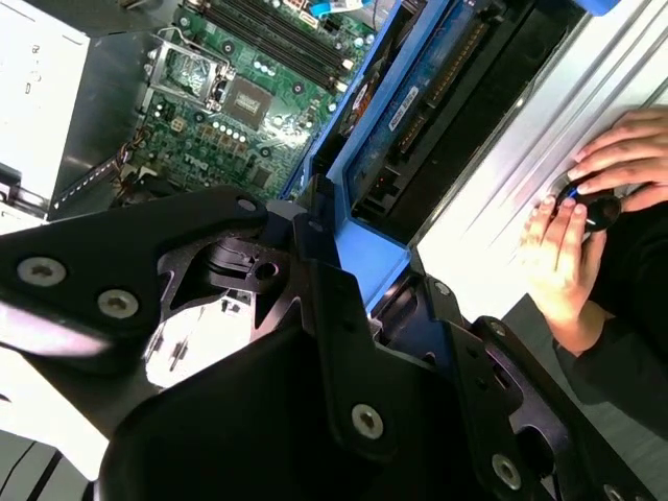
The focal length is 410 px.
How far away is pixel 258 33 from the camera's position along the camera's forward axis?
382 mm

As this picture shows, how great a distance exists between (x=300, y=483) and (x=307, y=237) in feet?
0.209

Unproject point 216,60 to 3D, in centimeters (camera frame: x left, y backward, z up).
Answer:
(11.2, -39.4, 18.1)

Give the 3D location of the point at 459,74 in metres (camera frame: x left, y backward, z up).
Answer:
(-0.039, -0.127, 0.054)

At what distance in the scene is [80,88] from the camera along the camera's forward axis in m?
0.278

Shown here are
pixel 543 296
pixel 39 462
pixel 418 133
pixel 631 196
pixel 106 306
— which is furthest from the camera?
pixel 39 462

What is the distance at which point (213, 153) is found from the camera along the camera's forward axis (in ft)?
1.452

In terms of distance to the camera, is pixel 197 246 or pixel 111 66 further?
pixel 111 66

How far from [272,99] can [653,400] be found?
644 mm

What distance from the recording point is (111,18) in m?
0.316

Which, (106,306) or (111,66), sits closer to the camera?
(106,306)

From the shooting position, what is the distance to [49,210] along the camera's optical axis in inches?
12.54

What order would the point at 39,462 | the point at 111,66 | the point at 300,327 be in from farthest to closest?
the point at 39,462 > the point at 111,66 > the point at 300,327

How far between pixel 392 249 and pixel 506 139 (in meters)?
0.385

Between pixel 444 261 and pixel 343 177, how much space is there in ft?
1.346

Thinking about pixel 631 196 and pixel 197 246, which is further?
pixel 631 196

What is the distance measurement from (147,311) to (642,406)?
28.98 inches

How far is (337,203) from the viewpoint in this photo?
0.147 meters

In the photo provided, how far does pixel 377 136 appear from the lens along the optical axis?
0.493 ft

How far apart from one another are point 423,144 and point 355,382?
0.299 ft

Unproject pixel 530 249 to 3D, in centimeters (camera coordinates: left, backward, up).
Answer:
(-24.0, -49.8, -0.2)

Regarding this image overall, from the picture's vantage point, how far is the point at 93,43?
0.267 m

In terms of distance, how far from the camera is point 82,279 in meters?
0.068
